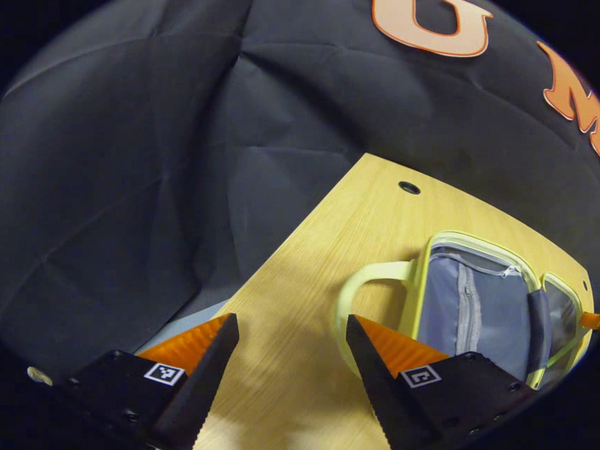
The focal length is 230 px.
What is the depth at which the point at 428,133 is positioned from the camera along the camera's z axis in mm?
478

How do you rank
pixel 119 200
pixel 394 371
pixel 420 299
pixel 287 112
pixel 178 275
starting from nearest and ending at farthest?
pixel 394 371 → pixel 420 299 → pixel 119 200 → pixel 287 112 → pixel 178 275

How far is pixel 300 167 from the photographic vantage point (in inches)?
25.99

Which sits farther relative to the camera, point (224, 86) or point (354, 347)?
point (224, 86)

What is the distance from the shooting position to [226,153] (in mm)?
594

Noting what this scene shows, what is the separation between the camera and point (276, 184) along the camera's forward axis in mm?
681

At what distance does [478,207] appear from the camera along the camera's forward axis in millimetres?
477

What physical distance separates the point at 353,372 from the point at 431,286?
0.138 m

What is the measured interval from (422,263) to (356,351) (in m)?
0.136

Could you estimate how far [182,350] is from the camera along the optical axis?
0.085 metres

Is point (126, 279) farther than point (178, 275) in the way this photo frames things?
No

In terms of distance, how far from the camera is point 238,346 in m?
0.167

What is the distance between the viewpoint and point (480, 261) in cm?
24.2

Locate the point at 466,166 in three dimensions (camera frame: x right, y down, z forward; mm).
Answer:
(462, -180, 478)

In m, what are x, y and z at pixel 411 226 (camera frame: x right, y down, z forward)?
(0.200, 0.004, 0.367)

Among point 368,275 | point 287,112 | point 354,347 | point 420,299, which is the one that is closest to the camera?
point 354,347

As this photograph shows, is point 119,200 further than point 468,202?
No

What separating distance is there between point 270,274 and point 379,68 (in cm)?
58.2

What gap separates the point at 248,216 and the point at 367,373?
0.685 m

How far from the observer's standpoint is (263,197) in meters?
0.699

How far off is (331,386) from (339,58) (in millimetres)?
700

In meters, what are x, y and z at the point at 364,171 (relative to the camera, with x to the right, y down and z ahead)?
(0.156, -0.146, 0.519)

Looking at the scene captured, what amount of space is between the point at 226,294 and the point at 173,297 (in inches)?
10.40
